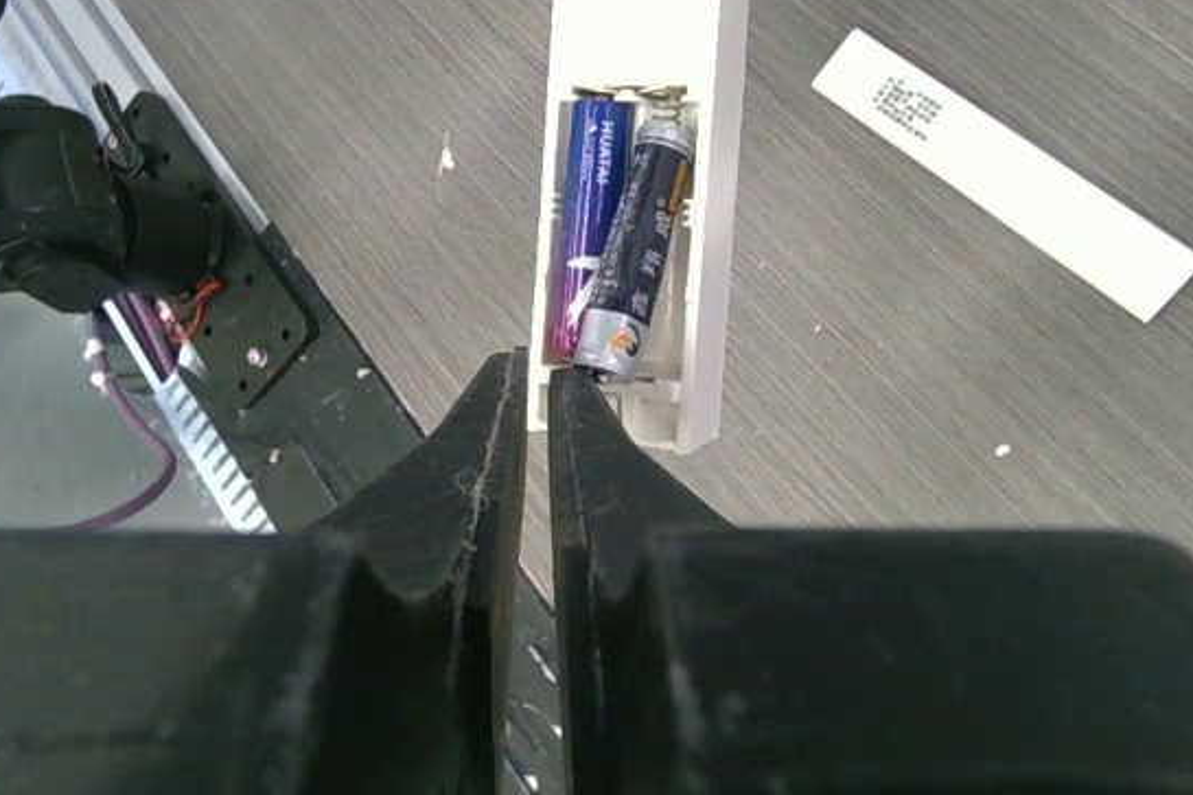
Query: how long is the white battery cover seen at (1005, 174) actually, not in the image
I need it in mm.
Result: Looks like 151mm.
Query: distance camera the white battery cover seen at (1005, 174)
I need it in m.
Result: Maybe 0.352m.
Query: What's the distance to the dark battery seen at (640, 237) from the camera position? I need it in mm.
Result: It's about 152mm away.
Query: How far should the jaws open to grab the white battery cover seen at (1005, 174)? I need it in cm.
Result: Looks like 2.9cm.
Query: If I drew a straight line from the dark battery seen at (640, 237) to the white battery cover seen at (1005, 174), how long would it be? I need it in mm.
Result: Close to 255mm.
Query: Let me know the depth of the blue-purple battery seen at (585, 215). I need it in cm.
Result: Looks like 15.7cm.
